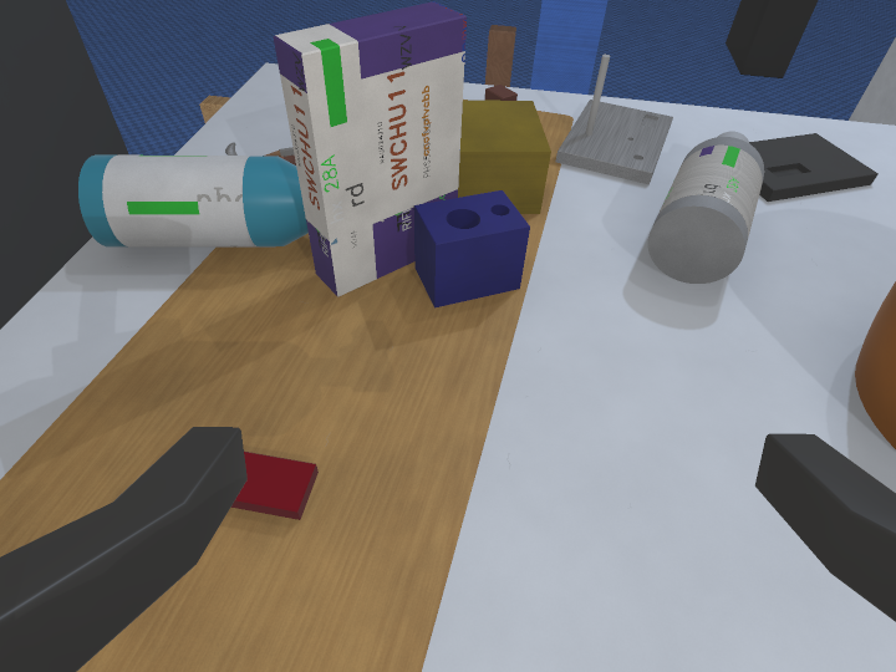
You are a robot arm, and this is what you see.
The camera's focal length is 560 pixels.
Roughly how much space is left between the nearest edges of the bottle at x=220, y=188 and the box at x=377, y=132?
0.6 centimetres.
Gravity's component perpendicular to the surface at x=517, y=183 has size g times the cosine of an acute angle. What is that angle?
90 degrees.
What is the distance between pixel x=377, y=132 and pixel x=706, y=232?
21.9 centimetres.
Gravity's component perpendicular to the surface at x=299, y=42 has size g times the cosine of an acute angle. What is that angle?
1 degree.
